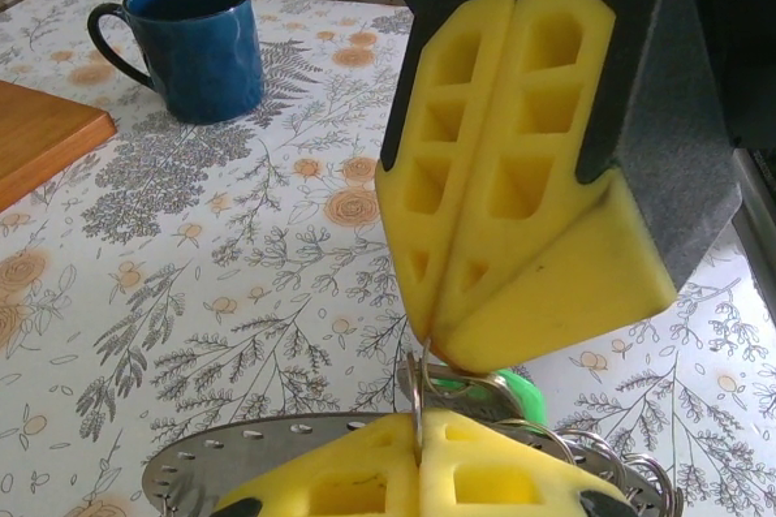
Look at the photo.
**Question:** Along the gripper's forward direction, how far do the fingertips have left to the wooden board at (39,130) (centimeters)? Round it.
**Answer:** About 30 centimeters

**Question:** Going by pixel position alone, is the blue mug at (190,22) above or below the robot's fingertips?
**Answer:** Above

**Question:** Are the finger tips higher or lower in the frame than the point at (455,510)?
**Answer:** Higher

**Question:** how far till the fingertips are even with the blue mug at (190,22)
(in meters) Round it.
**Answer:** About 0.30 meters

